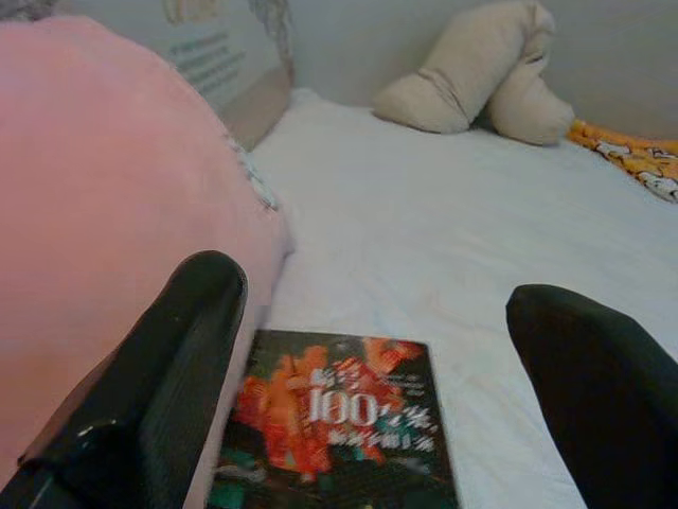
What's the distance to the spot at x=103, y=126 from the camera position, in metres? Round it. 0.20 m.
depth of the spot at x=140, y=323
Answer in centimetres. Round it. 7 cm.
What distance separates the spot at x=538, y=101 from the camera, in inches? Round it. 40 in.
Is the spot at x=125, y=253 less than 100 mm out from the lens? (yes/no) No.
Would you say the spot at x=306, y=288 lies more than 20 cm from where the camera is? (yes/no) Yes.
